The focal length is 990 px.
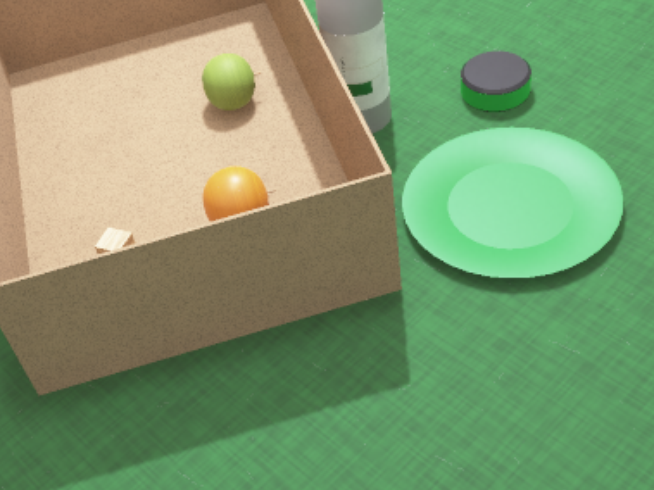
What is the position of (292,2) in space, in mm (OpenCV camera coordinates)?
(-42, -296, 1207)

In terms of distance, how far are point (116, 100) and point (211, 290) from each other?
0.47 meters

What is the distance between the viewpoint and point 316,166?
47.40 inches

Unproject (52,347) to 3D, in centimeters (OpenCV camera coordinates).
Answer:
(-27.5, 10.3, 97.1)

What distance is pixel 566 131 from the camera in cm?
119.9

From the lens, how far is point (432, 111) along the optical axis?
1253mm

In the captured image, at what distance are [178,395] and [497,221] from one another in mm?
399

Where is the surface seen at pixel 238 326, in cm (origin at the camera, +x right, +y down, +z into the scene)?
(-9.2, 8.6, 102.9)

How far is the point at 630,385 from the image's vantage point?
95.1 cm

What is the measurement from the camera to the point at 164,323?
993 millimetres

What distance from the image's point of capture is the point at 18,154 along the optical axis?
1288 millimetres

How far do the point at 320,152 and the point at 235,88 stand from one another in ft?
0.46

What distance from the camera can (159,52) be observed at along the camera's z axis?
1407 mm

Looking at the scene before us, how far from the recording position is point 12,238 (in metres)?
1.09

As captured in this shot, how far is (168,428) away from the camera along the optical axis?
3.185 ft
